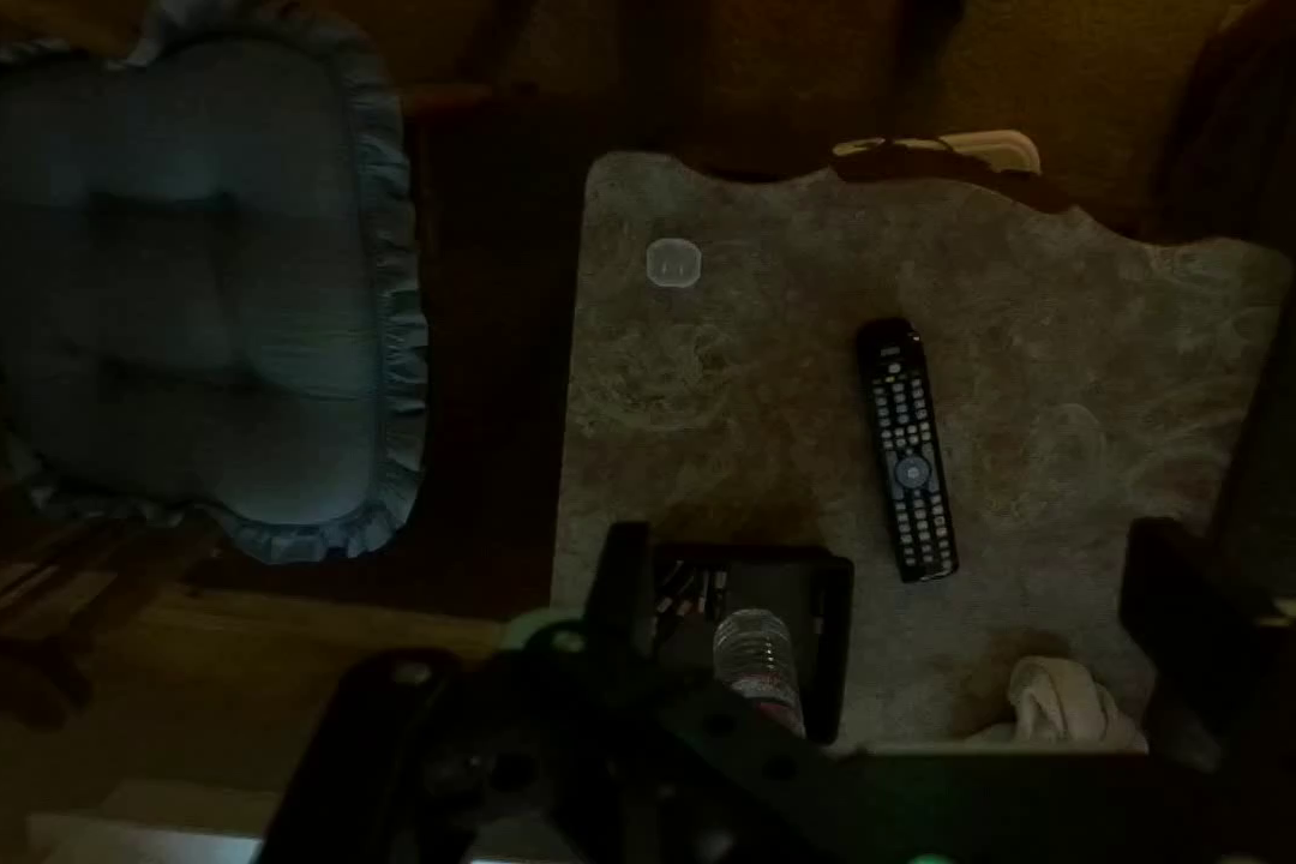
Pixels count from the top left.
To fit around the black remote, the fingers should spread 0.048 meters.
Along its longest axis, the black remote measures 0.210 meters.
